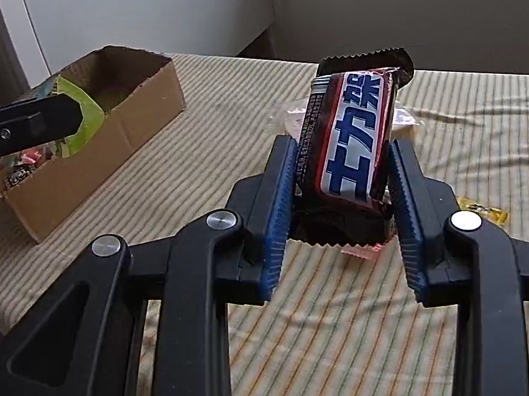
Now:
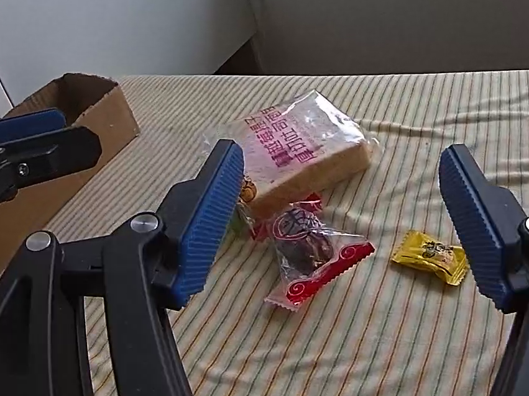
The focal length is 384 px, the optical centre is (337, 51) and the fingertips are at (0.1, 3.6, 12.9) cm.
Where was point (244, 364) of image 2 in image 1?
[325, 309]
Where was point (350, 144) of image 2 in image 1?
[404, 124]
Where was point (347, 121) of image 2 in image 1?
[398, 106]
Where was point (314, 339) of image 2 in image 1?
[386, 283]
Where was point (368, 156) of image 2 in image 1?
[415, 136]
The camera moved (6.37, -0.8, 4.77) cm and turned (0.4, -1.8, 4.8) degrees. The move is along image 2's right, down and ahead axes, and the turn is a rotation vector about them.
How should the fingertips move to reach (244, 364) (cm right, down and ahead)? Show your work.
Same point in image 1: (325, 309)
Lens distortion: too large to triangulate
Estimated depth ~ 15.3 cm
Right of the camera ~ -5.1 cm
Down from the camera ~ 17.2 cm
Offset = (right, down, depth) - fingertips = (-5.1, 17.2, 15.3) - (0.1, 3.6, 12.9) = (-5.2, 13.6, 2.4) cm
If I closed now, would that point be between the fingertips? no
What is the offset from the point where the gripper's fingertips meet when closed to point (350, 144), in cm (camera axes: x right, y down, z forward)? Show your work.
Same point in image 1: (404, 124)
Lens distortion: small
With the camera's turn undone = (404, 124) rotated by (-0.4, 1.8, -4.8) degrees = (423, 121)
Parallax in x = 423 - 350 = 73 px
Pixels from centre = 423 - 337 = 86 px
Depth = (focal length * move right - pixels from centre * move ahead) / parallax = (384 * 6.37 - 86 * 4.77) / 73 = (2446.08 - 410.22) / 73 = 2035.86 / 73 = 27.9 cm
Right of the camera ~ 1.0 cm
Down from the camera ~ 6.9 cm
Offset = (right, down, depth) - fingertips = (1.0, 6.9, 27.9) - (0.1, 3.6, 12.9) = (0.9, 3.3, 15.0) cm
If I closed now, would that point be between the fingertips? no
